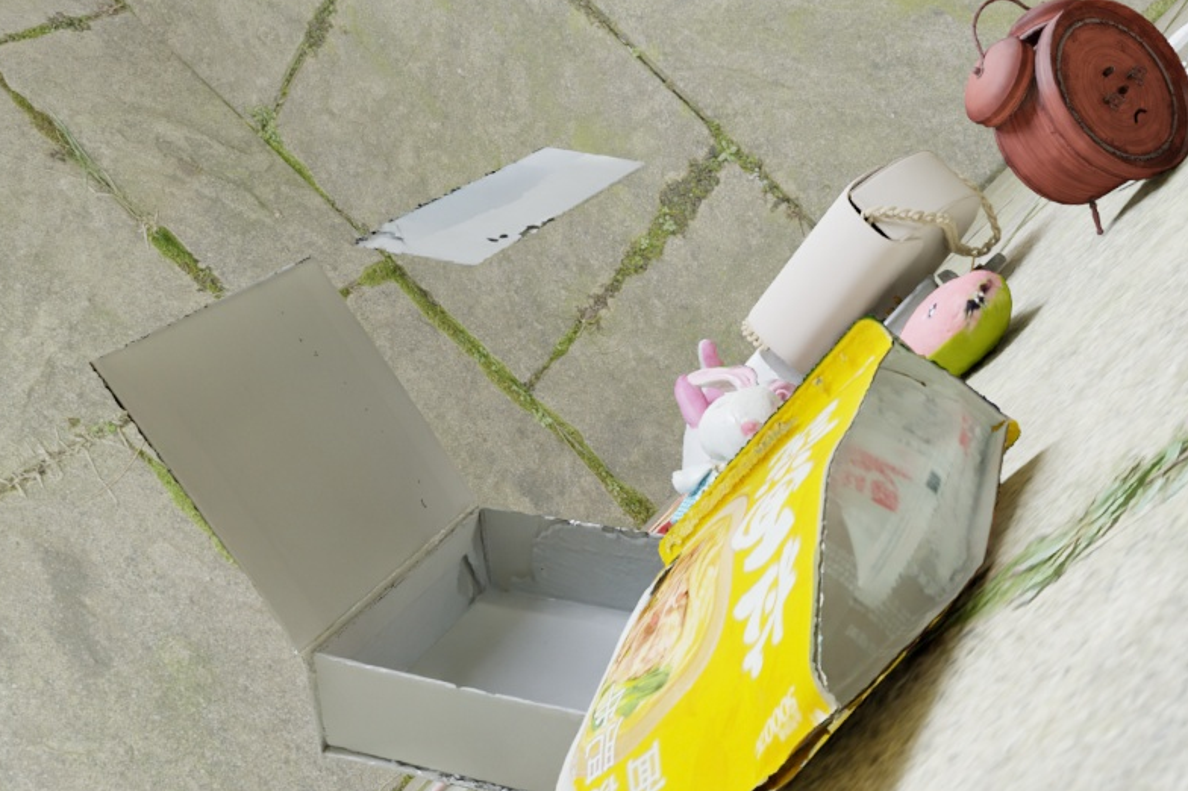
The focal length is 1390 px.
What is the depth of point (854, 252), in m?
1.159
